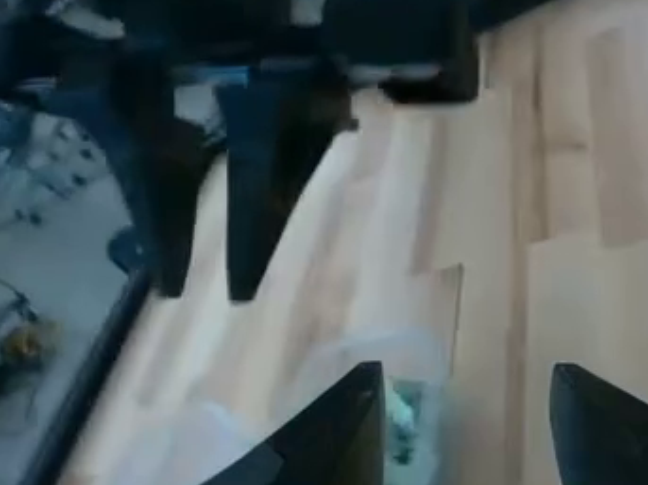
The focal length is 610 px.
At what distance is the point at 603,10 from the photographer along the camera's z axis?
0.47 metres

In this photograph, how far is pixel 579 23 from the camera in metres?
0.48

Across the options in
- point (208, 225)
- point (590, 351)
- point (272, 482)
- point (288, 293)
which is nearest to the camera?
point (272, 482)

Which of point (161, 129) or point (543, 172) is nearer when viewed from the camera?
point (161, 129)

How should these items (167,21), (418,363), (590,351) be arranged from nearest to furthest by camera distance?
(167,21), (590,351), (418,363)

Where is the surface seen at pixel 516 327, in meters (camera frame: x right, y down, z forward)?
(0.106, 0.047, 0.324)

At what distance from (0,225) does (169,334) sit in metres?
4.50

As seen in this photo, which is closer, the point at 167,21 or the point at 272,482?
the point at 272,482

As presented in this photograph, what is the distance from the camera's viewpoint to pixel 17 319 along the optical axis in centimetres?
328.1

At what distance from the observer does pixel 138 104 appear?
232 millimetres

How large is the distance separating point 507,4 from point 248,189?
1.392 ft

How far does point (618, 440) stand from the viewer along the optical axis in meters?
0.07

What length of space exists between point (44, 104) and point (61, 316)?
10.348 ft

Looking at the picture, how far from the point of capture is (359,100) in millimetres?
633

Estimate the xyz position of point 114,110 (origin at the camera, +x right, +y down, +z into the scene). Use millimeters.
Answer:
(-69, -44, 221)

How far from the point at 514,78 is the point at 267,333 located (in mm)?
279

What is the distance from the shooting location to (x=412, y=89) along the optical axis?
8.91 inches

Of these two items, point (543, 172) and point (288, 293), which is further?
point (288, 293)

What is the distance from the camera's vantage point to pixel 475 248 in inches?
15.19

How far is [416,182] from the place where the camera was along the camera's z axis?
1.558ft

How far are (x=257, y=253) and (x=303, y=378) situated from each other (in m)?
0.21

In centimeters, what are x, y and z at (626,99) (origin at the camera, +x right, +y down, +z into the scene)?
(20.0, -9.6, 38.6)

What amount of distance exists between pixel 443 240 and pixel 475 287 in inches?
2.21
